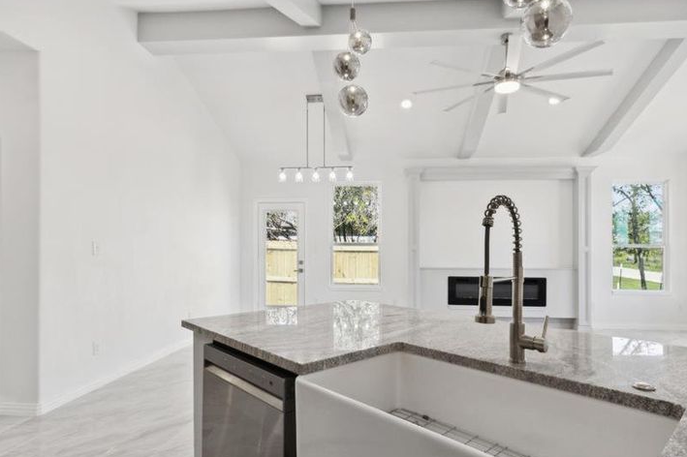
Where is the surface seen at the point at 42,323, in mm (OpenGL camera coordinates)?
(-2144, -681, -3556)

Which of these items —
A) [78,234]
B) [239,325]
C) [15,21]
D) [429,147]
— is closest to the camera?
[239,325]

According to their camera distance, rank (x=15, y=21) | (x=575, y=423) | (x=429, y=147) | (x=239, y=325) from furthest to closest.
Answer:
(x=429, y=147) > (x=15, y=21) > (x=239, y=325) > (x=575, y=423)

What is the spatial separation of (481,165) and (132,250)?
201 inches

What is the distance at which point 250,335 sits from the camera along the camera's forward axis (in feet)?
6.05

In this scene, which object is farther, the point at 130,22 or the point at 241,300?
the point at 241,300

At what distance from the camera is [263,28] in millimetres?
4375

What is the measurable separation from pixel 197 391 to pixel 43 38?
2955 mm

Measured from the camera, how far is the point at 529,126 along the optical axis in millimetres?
6639

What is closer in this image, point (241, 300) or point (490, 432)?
point (490, 432)

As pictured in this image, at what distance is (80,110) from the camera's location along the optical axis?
4.00 m

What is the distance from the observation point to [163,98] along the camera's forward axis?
209 inches

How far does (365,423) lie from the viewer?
111 cm

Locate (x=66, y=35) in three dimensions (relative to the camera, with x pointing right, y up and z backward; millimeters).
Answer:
(-2105, 1470, -3820)

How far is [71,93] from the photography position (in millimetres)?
3885

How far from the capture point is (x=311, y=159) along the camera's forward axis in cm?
760

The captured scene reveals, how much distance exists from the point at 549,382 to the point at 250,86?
5.54m

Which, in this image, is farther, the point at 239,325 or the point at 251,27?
the point at 251,27

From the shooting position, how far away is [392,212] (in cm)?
763

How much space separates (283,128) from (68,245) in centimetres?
371

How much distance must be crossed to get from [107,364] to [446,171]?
5269 millimetres

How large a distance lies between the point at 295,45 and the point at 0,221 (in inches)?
108

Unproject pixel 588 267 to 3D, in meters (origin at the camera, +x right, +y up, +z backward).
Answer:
(3.61, -0.58, -7.12)
